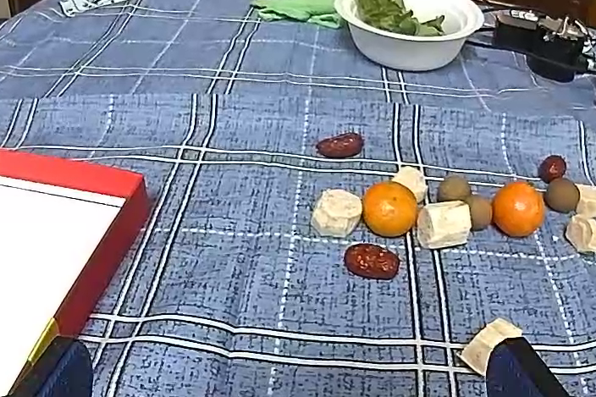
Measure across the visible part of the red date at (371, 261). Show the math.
Actual span ≈ 2.9 cm
Edge pixels: (345, 257), (399, 266)
Apparent span = sqrt((399 - 345)^2 + (266 - 257)^2) = 55 px
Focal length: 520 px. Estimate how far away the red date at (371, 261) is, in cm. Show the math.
Distance from the camera = focal length * actual span / apparent span = 520 * 2.9 / 55 = 27.4 cm
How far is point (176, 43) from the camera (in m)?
0.531
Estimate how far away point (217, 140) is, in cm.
38.1
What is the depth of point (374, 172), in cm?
35.6
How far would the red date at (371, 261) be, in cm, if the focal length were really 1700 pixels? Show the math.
Distance from the camera = focal length * actual span / apparent span = 1700 * 2.9 / 55 = 89.6 cm
